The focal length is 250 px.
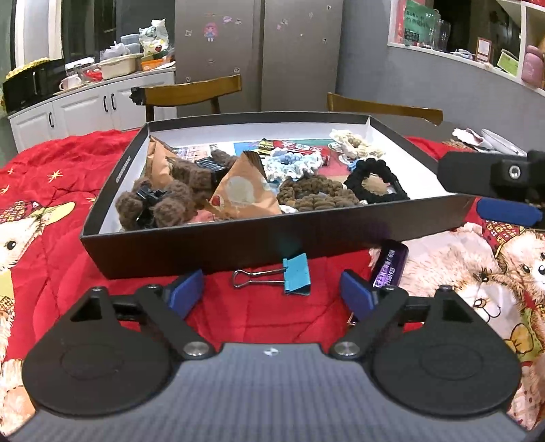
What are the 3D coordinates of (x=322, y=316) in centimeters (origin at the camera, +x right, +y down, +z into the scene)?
(2.9, 6.0, 14.0)

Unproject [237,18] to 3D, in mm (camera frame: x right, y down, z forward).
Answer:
(-174, -974, 986)

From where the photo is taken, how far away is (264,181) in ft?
0.59

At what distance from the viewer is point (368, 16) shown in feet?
3.34

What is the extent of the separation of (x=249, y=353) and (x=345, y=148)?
267 millimetres

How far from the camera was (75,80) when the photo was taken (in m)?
1.17

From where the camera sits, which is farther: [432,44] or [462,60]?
[432,44]

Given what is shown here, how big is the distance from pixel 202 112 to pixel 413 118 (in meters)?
1.02

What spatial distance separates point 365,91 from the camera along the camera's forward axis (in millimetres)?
1253

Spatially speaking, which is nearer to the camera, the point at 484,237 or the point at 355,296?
the point at 355,296

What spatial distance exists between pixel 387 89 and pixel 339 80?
42.2cm

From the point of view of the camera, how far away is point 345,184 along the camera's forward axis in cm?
22.2

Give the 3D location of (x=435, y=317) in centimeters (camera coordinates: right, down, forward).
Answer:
(5.6, 3.6, 7.0)

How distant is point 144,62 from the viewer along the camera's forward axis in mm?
1357

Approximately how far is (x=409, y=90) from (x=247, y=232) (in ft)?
3.95

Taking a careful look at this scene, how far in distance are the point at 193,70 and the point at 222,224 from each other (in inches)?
49.30

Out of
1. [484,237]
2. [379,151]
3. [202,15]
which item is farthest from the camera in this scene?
[202,15]

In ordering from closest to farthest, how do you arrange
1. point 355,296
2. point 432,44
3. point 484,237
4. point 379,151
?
point 355,296
point 484,237
point 379,151
point 432,44

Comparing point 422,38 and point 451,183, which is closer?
point 451,183

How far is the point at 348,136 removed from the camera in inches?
11.86

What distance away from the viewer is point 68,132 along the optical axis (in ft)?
4.15

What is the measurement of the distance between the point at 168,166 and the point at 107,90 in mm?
1601

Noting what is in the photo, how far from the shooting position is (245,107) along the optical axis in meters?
1.30
